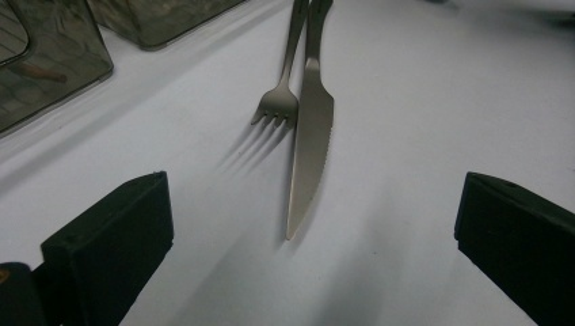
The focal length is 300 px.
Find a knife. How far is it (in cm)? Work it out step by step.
Position in the image: (316, 99)
Edge pixels: (299, 119), (333, 122)
Span in the image = sqrt((333 - 299)^2 + (122 - 119)^2) = 34 px
Real span ≈ 1.9 cm
Distance = focal length * real span / span in the image = 300 * 1.9 / 34 = 16.8 cm
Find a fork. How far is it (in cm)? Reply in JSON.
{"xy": [278, 105], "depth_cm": 17.6}
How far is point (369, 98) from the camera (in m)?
0.192
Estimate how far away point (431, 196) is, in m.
0.151
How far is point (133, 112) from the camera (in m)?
0.164
